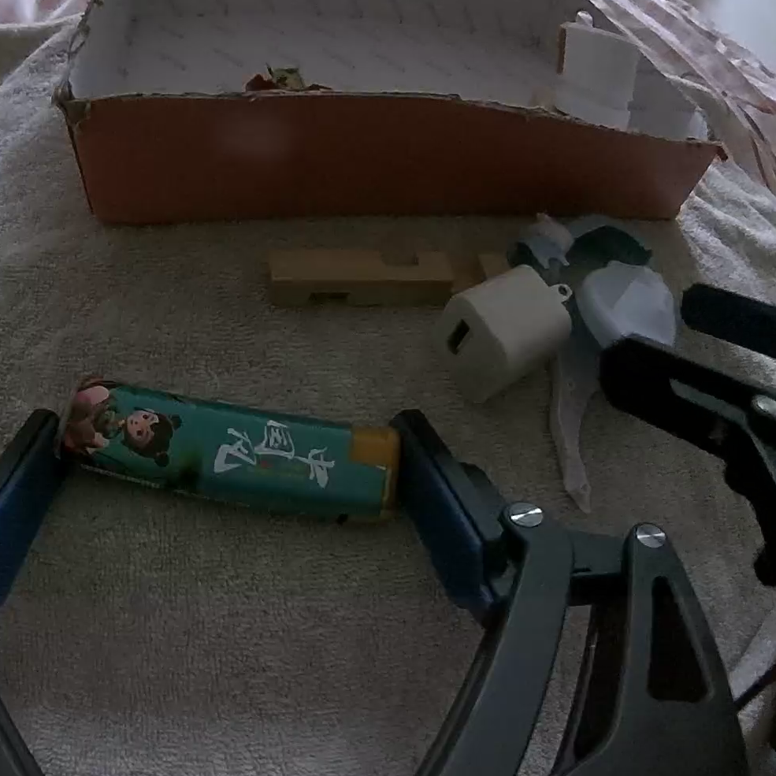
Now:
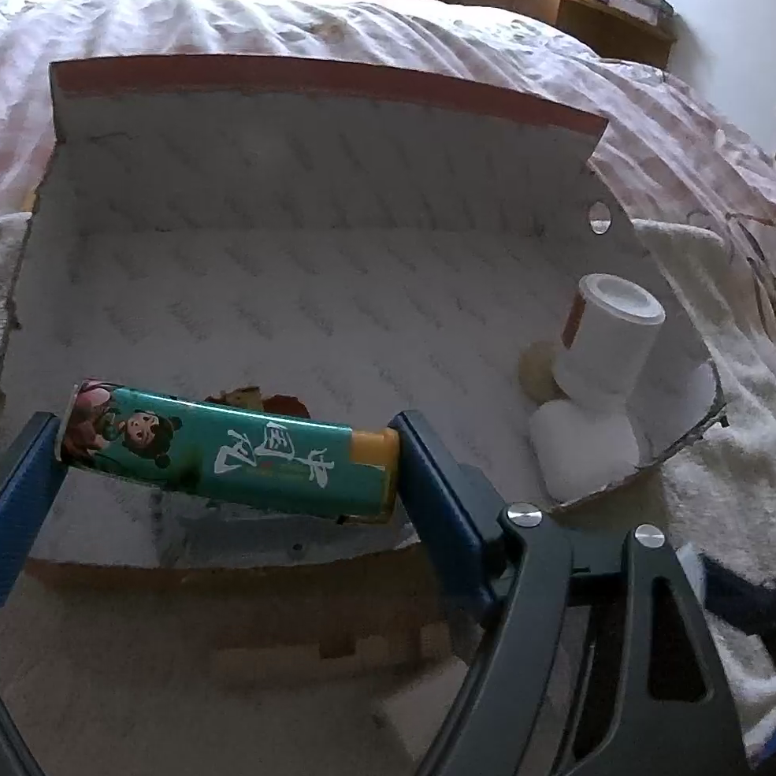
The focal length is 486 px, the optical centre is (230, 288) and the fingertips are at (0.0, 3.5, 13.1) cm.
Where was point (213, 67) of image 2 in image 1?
out of view
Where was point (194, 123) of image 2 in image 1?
out of view
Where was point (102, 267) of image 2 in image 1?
[153, 35]
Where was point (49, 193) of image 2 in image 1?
out of view
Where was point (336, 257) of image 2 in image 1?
[353, 32]
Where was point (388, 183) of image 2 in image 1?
out of view
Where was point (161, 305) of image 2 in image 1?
[206, 48]
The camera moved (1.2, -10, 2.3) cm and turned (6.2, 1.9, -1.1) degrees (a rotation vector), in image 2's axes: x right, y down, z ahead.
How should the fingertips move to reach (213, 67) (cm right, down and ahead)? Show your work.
Match in image 1: out of view, so can't triangulate
Estimated depth ≈ 17.5 cm
Right of the camera ≈ -0.6 cm
Down from the camera ≈ -8.6 cm
Offset = (right, down, depth) - fingertips = (-0.6, -8.6, 17.5) - (0.0, 3.5, 13.1) = (-0.6, -12.1, 4.4) cm
Between the fingers? no
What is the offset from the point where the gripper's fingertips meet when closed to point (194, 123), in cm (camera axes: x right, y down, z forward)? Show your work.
Match in image 1: out of view, so can't triangulate
Estimated depth ≈ 19.3 cm
Right of the camera ≈ -1.5 cm
Down from the camera ≈ -6.9 cm
Offset = (right, down, depth) - fingertips = (-1.5, -6.9, 19.3) - (0.0, 3.5, 13.1) = (-1.5, -10.4, 6.2) cm
Between the fingers? no
